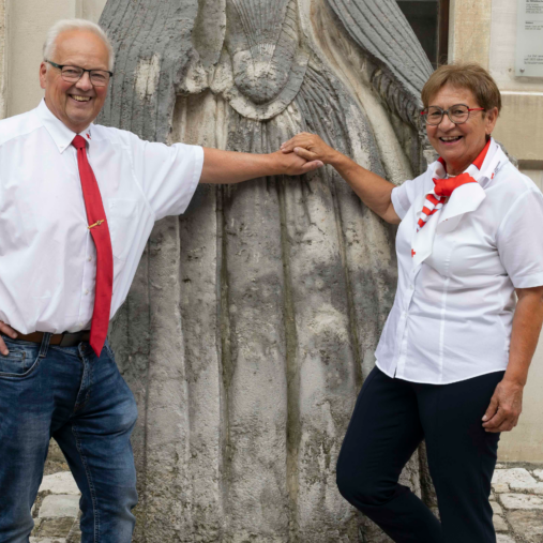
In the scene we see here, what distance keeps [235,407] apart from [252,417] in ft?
0.18

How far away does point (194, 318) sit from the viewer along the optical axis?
134 inches

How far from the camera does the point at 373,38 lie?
342 centimetres

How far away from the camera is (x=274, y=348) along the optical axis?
3438 millimetres

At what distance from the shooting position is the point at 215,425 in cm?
342

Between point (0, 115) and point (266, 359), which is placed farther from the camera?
point (0, 115)

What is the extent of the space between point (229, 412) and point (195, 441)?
0.42 ft

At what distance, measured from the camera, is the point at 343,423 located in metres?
3.46

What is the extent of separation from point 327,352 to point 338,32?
3.01ft

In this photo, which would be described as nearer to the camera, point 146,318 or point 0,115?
point 146,318

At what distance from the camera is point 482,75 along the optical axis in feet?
9.92

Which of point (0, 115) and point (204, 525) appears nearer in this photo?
point (204, 525)

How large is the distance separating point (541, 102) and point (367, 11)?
2.04 meters

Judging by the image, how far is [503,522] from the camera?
185 inches

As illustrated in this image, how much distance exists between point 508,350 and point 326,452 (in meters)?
0.67

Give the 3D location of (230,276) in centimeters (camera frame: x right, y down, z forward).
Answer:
(-12, 1, 344)

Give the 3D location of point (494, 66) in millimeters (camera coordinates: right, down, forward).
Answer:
(993, -914, 5405)

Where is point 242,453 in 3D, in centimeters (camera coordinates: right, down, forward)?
(-8, 51, 344)

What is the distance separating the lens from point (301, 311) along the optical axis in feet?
11.3

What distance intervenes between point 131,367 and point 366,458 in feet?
2.29

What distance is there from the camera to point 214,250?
3416mm
